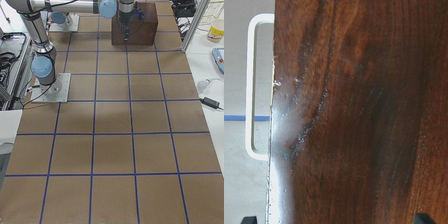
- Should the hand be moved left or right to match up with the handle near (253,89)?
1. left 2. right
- 1.
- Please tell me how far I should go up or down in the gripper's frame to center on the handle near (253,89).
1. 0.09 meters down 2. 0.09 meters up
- 2.
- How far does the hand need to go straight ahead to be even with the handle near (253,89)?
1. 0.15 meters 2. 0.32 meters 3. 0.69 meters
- 1.
